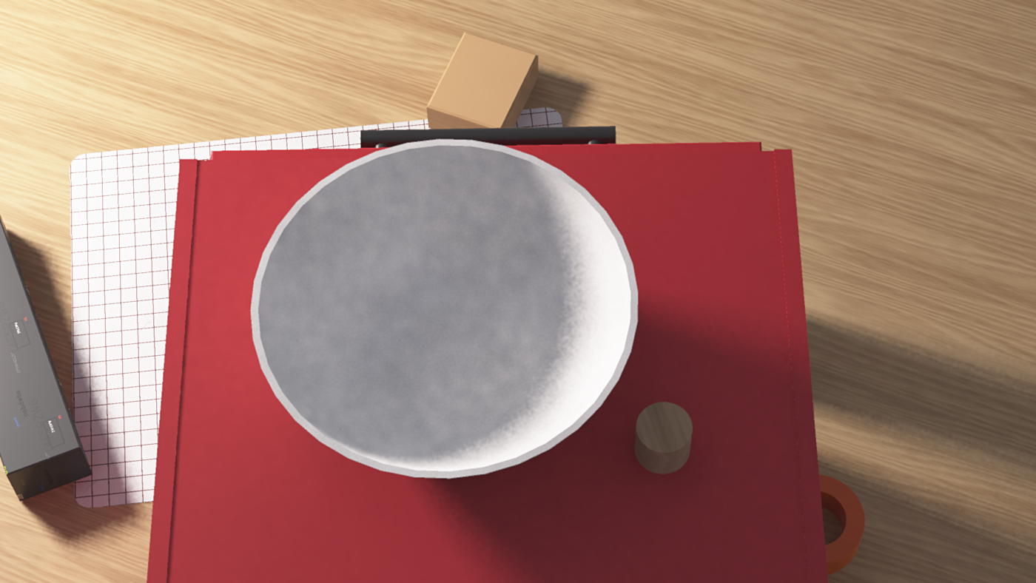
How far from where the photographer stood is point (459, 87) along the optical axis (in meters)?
1.31

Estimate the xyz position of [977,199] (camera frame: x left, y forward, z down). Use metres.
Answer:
(-0.271, 1.298, -0.054)

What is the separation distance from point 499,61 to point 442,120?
0.05m

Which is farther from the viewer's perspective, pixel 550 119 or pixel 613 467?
pixel 550 119

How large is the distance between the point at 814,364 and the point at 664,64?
221mm

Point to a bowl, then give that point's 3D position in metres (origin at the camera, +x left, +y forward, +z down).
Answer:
(444, 308), at (0.031, 0.928, 0.007)

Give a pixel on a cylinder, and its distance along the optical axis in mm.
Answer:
(663, 437), 879 mm

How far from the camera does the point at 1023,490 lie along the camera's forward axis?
1.21 m

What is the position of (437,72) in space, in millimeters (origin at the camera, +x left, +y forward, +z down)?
(49, 1348, -134)

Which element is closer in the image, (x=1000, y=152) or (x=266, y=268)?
(x=266, y=268)

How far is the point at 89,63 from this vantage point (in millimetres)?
1355

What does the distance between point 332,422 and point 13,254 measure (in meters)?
0.44

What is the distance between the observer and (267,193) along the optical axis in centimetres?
96.2

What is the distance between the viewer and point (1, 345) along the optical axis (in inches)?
47.97

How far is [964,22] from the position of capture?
4.464ft

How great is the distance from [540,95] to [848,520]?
0.33m

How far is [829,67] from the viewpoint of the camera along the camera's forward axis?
52.98 inches

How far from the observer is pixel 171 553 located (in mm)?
880
